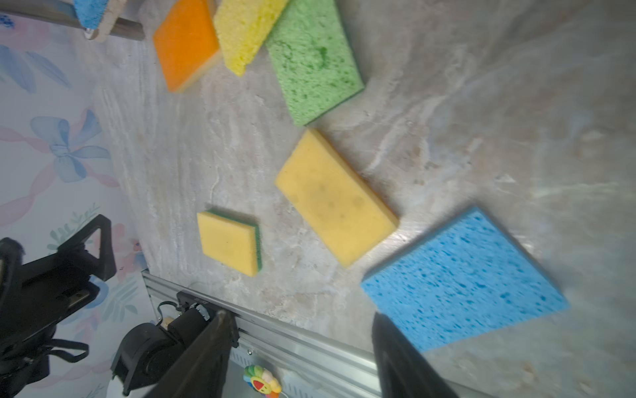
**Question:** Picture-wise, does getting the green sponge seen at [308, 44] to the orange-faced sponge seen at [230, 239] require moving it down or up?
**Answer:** down

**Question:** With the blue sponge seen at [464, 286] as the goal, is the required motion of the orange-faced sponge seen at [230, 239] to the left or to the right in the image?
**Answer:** right

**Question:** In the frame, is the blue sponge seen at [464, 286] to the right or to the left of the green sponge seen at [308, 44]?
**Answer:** right

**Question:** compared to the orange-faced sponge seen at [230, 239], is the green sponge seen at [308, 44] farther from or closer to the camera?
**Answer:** closer

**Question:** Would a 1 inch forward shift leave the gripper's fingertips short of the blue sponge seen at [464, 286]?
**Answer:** yes

